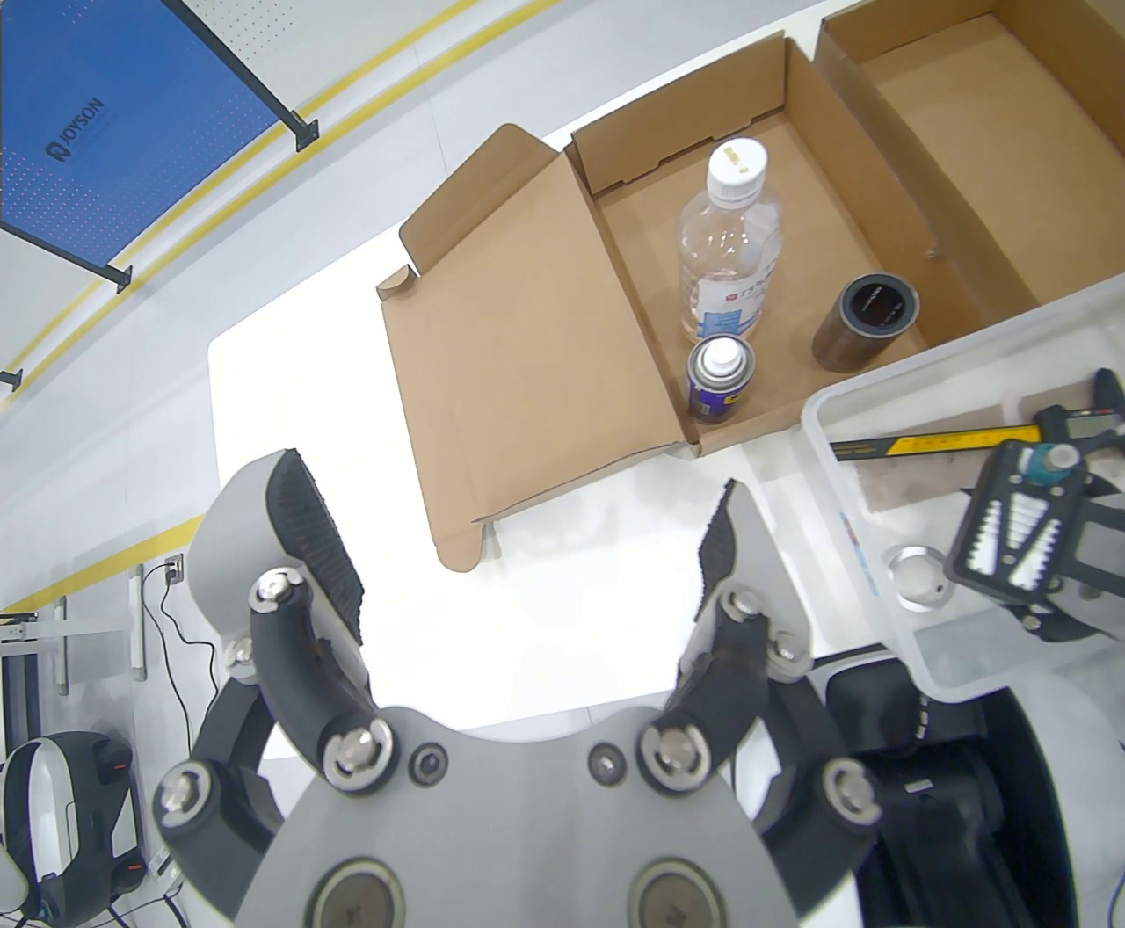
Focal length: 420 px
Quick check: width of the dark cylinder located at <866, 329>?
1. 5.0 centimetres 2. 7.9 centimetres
1. 5.0 centimetres
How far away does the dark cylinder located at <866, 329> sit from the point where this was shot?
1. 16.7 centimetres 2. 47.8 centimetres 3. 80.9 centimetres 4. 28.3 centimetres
4. 28.3 centimetres
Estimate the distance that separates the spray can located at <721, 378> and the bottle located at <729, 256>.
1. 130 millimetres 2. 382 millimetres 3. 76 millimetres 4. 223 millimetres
3. 76 millimetres
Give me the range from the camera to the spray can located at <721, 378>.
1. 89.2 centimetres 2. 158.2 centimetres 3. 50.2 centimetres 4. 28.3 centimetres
4. 28.3 centimetres
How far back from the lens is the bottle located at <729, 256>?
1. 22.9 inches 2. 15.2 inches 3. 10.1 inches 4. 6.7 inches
3. 10.1 inches
